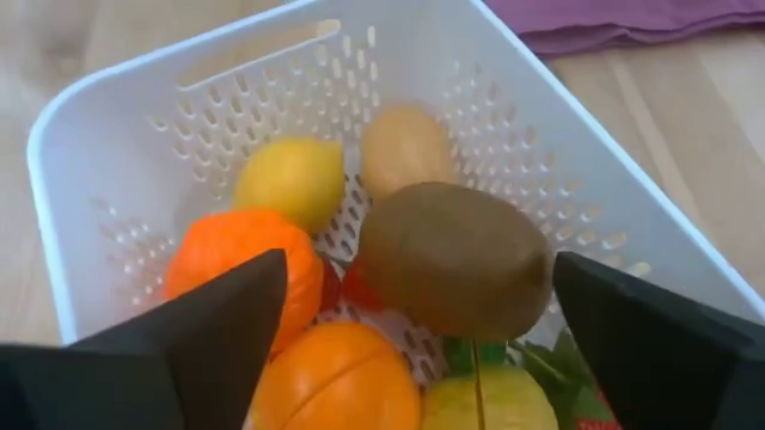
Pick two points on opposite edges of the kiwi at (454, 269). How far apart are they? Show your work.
Real size: about 5.2 cm
Edge pixels: (445, 333), (466, 188)
Size in pixels = sqrt((466 - 445)^2 + (333 - 188)^2) = 147 px
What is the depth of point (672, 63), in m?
0.241
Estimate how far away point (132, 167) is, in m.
0.139
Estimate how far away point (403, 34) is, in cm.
16.0
